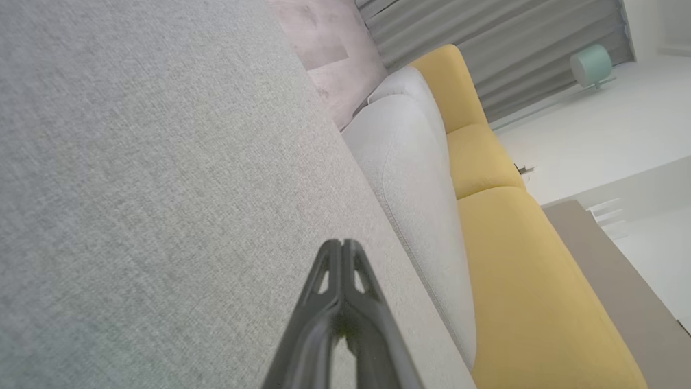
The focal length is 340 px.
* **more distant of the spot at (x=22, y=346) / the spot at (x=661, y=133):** the spot at (x=661, y=133)
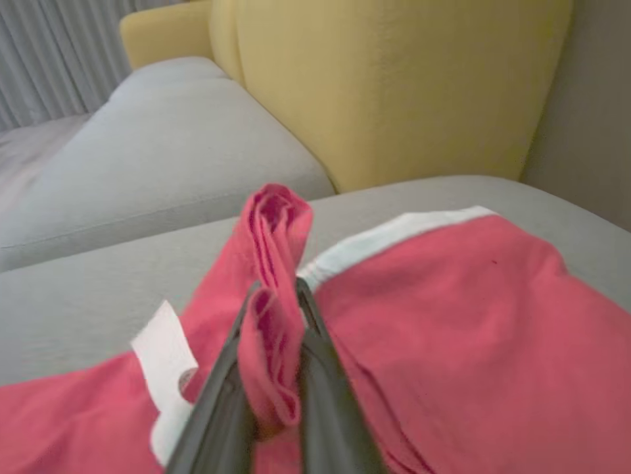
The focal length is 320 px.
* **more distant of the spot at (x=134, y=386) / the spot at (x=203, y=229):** the spot at (x=203, y=229)
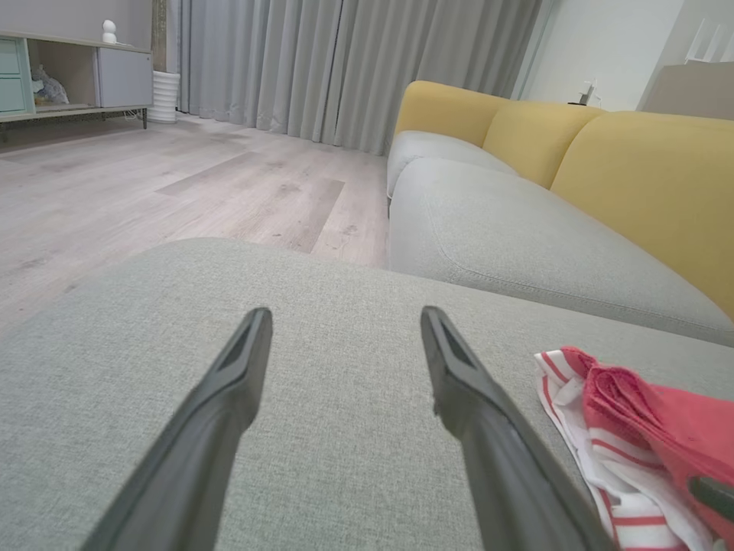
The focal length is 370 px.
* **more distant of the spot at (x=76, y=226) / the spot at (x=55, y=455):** the spot at (x=76, y=226)
